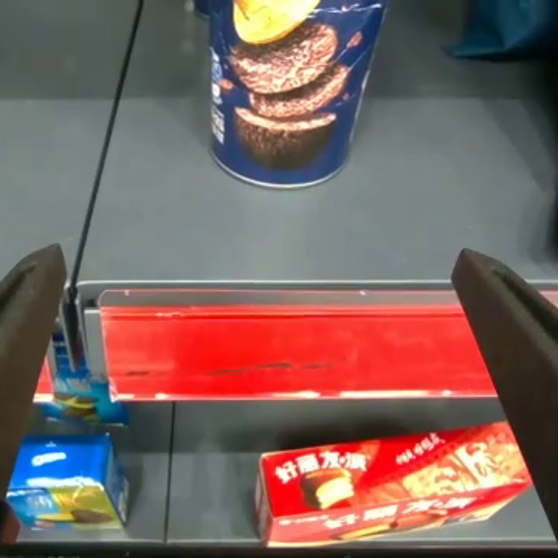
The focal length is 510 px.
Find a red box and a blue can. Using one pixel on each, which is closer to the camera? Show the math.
Red box: pixel (420, 481), depth ≈ 44.2 cm
Blue can: pixel (293, 47), depth ≈ 18.9 cm
Comparison: 18.9 < 44.2
Closer: blue can
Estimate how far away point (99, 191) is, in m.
0.232
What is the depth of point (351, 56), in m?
0.195
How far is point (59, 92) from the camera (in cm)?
28.4
